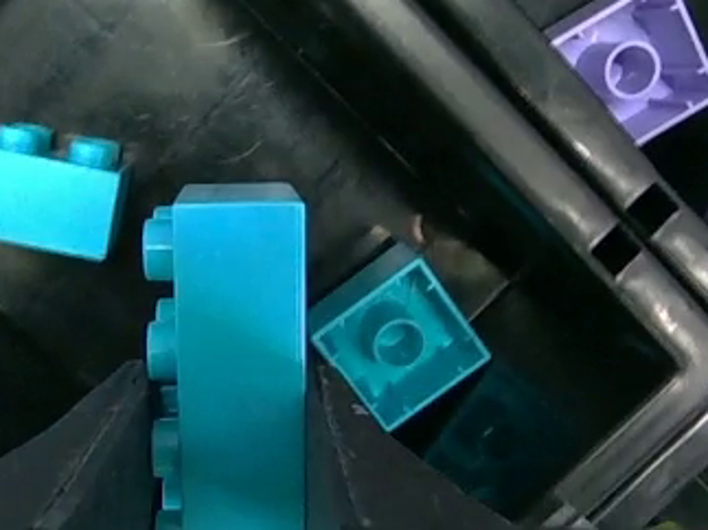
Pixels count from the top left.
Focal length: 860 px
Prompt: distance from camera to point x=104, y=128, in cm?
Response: 20.2 centimeters

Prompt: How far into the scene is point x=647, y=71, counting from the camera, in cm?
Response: 20.5 centimeters

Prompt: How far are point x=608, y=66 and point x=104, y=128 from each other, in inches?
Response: 4.6 inches

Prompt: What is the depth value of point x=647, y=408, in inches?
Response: 6.2 inches

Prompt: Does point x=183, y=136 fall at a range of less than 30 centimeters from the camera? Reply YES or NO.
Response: YES

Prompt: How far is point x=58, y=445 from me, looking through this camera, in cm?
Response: 10.0 centimeters

